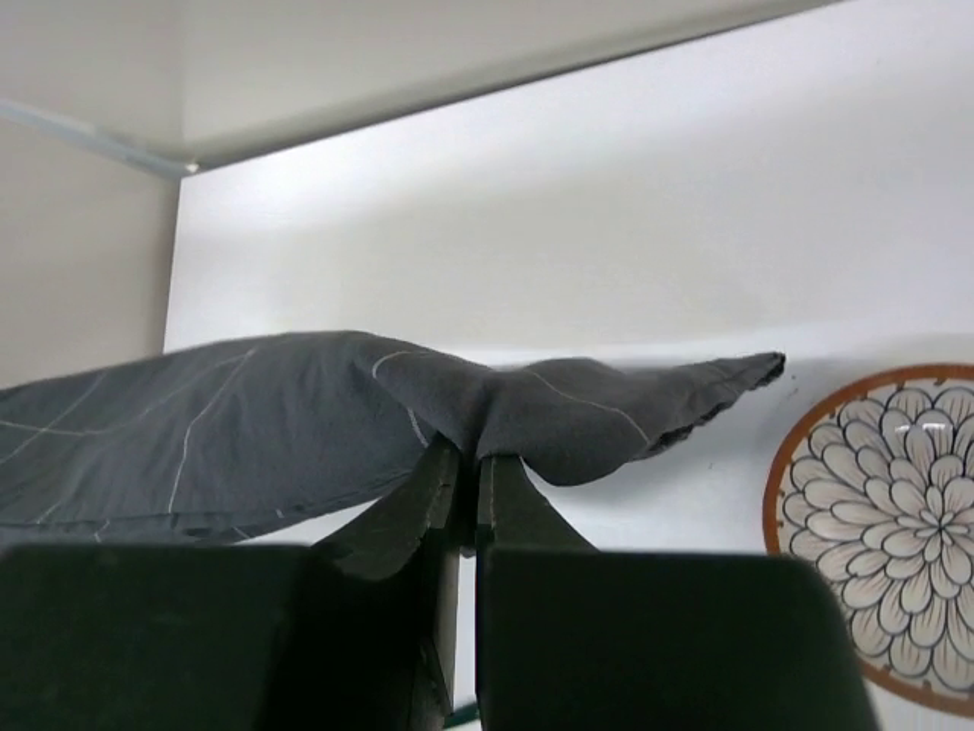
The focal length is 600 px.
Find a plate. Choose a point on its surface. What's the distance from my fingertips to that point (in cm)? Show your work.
Where the fingertips would meet: pixel (476, 438), depth ~ 14.9 cm
Plate: pixel (871, 480), depth ~ 39.7 cm
Ahead = object depth - fingertip depth = 39.7 - 14.9 = 24.8 cm
Right of the fingertips ~ 25.5 cm
Down from the fingertips ~ 6.1 cm
Distance = sqrt(ahead**2 + right**2 + down**2) = sqrt(24.8**2 + 25.5**2 + 6.1**2) = 36.1 cm
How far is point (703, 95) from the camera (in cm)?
48.5
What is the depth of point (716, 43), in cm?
48.5
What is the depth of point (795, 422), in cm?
42.8
